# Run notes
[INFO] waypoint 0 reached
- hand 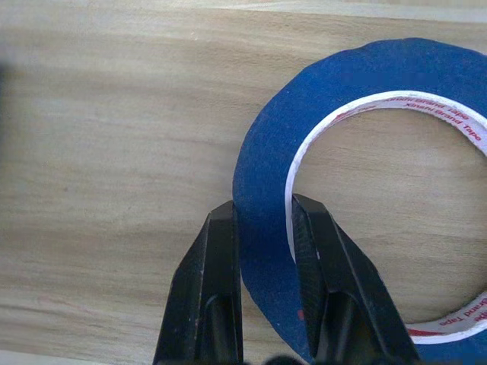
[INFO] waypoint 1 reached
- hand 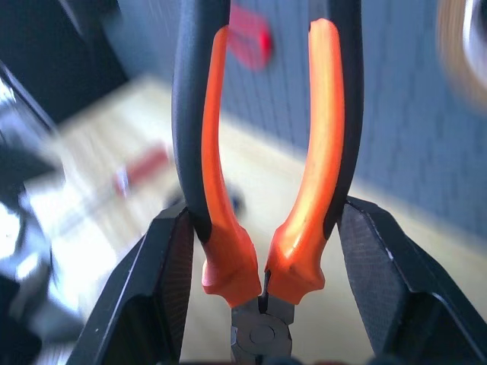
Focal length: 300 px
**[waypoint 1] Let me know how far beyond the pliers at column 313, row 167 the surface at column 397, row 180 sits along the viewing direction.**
235mm

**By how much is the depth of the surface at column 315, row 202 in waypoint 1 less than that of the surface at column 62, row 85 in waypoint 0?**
42mm

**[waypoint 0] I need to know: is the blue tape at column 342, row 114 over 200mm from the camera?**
no

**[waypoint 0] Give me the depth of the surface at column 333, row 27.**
123mm

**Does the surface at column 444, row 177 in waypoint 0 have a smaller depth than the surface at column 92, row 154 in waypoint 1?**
yes

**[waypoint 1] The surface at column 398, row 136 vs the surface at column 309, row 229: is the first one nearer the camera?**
no

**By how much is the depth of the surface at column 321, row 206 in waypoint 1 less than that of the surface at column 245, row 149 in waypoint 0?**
23mm

